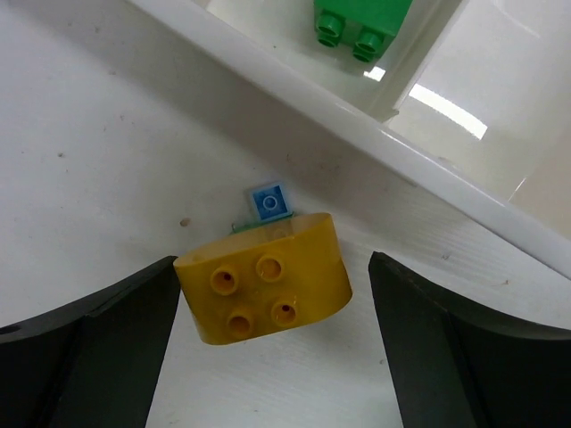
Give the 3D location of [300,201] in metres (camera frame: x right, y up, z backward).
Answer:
(0.006, 0.007, -0.171)

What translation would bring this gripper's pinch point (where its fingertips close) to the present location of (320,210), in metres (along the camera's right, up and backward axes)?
(0.021, 0.022, -0.022)

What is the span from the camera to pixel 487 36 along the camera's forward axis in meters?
0.151

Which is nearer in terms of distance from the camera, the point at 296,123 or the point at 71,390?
the point at 71,390

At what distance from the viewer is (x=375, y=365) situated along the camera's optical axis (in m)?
0.183

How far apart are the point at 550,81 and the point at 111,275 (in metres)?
0.228

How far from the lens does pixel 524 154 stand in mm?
159

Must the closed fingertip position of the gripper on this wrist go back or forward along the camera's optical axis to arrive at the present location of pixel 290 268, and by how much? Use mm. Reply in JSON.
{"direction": "back", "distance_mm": 32}

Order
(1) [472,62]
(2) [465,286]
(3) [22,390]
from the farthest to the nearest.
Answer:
(2) [465,286] > (1) [472,62] > (3) [22,390]

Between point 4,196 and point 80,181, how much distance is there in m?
0.042

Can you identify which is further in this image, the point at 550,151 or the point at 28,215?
the point at 28,215

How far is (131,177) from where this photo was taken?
0.174 meters

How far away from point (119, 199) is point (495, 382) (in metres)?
0.171

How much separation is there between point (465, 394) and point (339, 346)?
116 mm

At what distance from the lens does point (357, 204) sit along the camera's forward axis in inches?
6.68

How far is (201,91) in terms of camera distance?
16.5 centimetres

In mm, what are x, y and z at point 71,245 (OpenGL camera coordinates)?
(-112, -15, -181)

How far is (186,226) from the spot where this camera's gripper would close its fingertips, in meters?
0.054

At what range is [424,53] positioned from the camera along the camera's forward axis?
148 millimetres

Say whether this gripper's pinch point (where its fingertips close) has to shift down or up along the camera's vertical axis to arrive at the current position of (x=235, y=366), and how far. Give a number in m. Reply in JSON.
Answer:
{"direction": "down", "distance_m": 0.061}

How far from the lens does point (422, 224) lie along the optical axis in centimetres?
17.0

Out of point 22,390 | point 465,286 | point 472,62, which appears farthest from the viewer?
point 465,286

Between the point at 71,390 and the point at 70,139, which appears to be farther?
the point at 70,139

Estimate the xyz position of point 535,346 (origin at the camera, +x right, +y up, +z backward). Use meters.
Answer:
(0.036, -0.019, -0.051)

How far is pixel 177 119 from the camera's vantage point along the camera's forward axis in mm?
168

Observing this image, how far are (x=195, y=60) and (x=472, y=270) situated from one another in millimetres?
167

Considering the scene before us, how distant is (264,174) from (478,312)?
0.367ft
